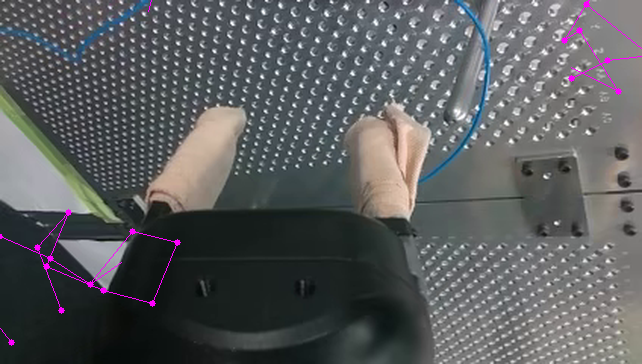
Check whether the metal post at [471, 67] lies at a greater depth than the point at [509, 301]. no
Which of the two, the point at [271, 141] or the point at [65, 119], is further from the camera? the point at [65, 119]
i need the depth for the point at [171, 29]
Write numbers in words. four hundred eighty-five millimetres
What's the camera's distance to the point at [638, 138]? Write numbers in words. three hundred sixty-nine millimetres
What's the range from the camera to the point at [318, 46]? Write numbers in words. four hundred twenty-eight millimetres
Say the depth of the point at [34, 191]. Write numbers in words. eight hundred eighty-four millimetres
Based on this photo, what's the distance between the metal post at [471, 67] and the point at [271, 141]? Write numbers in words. three hundred five millimetres
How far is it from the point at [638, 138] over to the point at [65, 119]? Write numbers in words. six hundred ninety-nine millimetres
